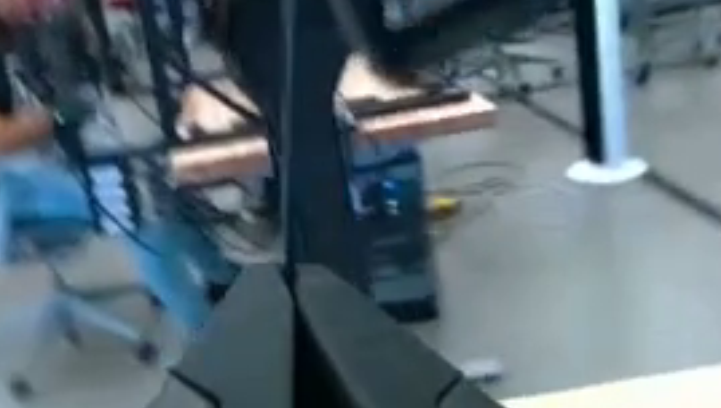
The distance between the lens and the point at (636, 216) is 3.27 meters.
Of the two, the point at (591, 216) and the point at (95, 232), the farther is the point at (591, 216).
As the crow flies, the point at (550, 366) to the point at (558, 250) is 0.74 meters.
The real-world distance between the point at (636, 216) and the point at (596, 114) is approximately 0.58 meters.
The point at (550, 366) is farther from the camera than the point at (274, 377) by 2.35 meters.
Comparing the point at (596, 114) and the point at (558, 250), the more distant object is the point at (596, 114).
